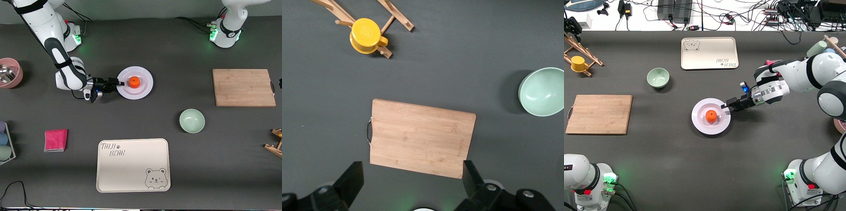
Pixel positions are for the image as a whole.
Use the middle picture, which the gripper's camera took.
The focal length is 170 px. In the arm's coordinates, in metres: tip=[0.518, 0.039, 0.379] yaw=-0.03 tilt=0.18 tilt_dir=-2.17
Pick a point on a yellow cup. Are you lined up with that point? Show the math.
Yellow cup: pixel (365, 34)
Where the gripper would land: (432, 98)
Error right in the image ≈ -0.151 m
Error up in the image ≈ 0.176 m
Image right, in the arm's axes = (cos(yaw), sin(yaw)) = (cos(-0.03), sin(-0.03)) = (1.000, -0.030)
Image up, in the arm's axes = (-sin(yaw), cos(yaw)) = (0.030, 1.000)
Move = error right × image right + error up × image up = -0.151 × (1.000, -0.030) + 0.176 × (0.030, 1.000) = (-0.146, 0.181) m
Target = tip + move = (0.518, 0.039) + (-0.146, 0.181) = (0.372, 0.220) m
Distance to move = √((-0.146)² + 0.181²) = 0.233 m
Lined up (within 0.02 m)? 0.233 ≥ 0.02, so no
